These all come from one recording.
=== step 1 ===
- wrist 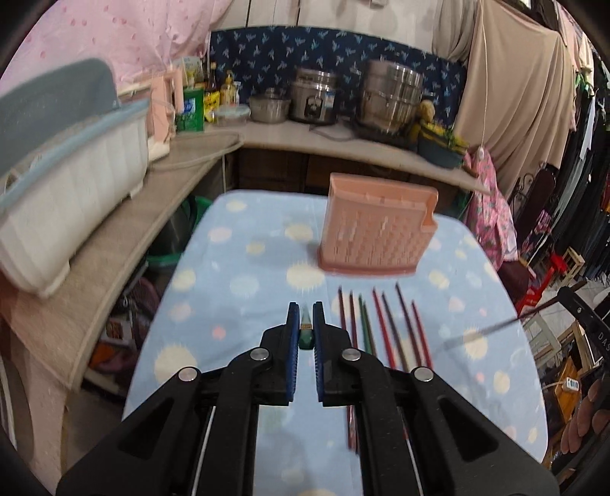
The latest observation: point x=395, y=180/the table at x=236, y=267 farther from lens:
point x=395, y=180
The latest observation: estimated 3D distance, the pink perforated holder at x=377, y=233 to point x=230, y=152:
74 centimeters
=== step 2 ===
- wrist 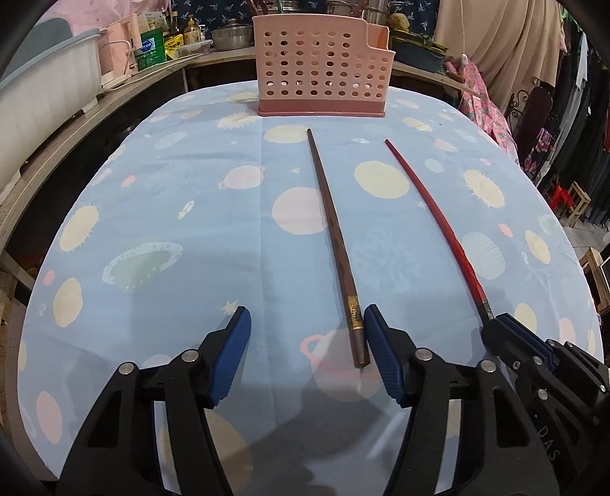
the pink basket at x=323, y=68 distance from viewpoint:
23 centimeters
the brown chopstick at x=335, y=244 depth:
15 centimeters
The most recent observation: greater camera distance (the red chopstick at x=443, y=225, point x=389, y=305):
the red chopstick at x=443, y=225
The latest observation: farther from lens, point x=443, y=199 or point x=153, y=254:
point x=443, y=199
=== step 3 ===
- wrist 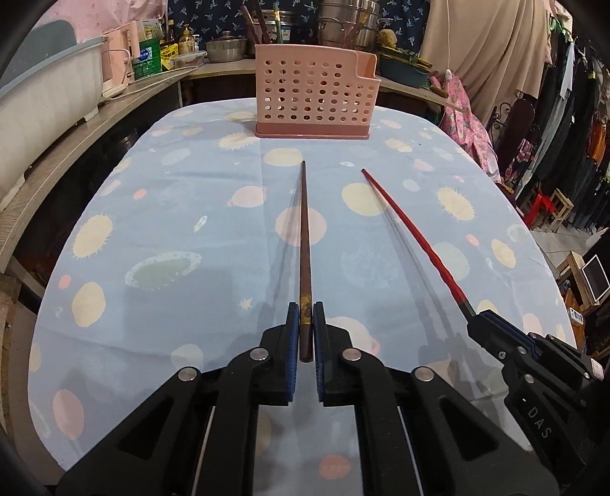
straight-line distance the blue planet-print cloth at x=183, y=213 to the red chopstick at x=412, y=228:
23 centimeters
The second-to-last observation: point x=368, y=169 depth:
21 centimeters
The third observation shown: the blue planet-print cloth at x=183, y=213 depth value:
21 centimeters
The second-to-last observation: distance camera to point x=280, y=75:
24 centimeters
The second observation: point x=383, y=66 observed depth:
23 centimeters
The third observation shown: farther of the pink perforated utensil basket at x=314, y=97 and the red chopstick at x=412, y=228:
the pink perforated utensil basket
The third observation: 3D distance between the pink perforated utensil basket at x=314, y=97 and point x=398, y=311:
29 centimeters
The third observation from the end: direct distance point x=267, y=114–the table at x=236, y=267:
79 centimeters
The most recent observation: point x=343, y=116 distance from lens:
31 centimeters
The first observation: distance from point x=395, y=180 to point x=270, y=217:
65 centimeters
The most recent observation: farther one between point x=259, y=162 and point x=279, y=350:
point x=259, y=162
